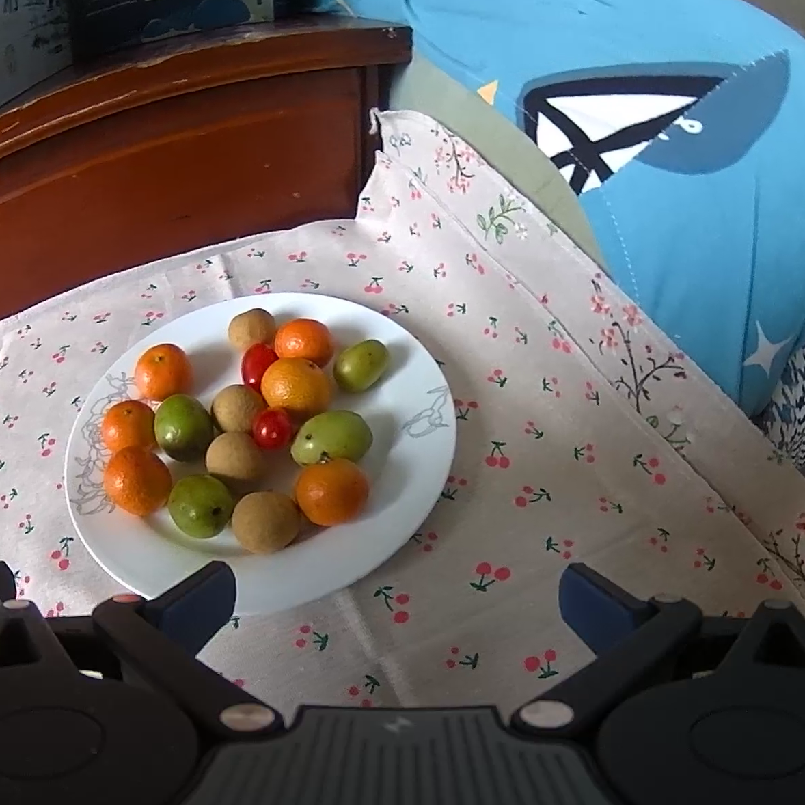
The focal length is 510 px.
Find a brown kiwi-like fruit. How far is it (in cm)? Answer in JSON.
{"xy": [264, 517], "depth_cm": 20.0}
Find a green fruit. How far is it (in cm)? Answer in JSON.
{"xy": [333, 434], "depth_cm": 22.4}
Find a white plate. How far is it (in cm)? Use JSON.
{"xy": [408, 409], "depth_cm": 25.8}
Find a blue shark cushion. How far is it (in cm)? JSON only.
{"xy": [704, 141], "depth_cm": 13.0}
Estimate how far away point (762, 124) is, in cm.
10.8
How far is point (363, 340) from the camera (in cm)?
26.3
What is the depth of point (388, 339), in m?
0.286
